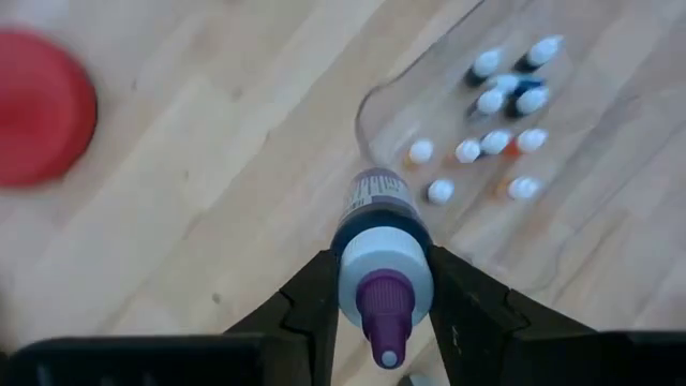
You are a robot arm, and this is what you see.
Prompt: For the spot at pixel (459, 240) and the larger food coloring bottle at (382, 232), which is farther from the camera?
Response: the spot at pixel (459, 240)

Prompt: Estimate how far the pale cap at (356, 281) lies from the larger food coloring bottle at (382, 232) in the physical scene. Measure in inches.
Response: 0.7 in

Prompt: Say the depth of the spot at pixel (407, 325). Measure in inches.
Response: 3.4 in

